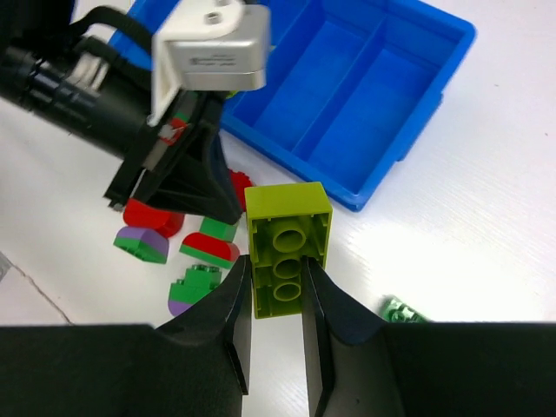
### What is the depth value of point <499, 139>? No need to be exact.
It's roughly 37 cm from the lens.

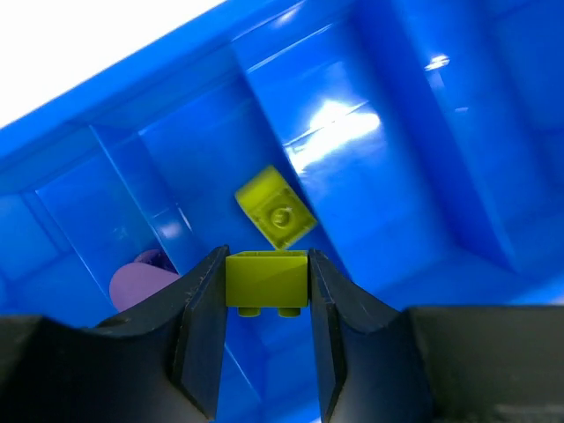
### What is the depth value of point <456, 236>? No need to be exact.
It's roughly 24 cm from the lens.

